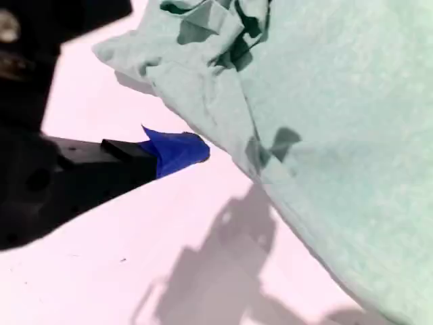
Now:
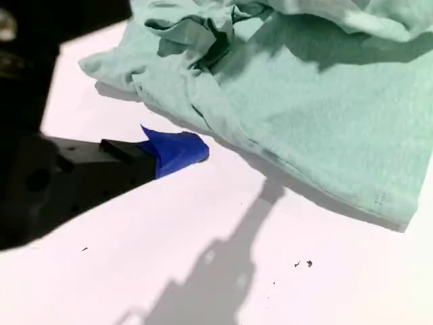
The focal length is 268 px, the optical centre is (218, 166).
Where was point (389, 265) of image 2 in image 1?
out of view
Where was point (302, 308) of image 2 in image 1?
out of view
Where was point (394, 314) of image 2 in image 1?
out of view
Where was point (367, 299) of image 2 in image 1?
out of view
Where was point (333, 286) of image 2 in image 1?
out of view
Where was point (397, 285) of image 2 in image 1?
out of view
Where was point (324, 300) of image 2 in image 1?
out of view
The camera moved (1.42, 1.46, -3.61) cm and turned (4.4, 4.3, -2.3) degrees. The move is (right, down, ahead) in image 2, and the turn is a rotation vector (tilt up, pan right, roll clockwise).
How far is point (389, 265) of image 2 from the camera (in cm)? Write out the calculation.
Same point in image 1: out of view, so can't triangulate
Estimated depth ≈ 11.8 cm
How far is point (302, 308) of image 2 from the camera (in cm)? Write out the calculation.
Same point in image 1: out of view, so can't triangulate
Estimated depth ≈ 13.0 cm
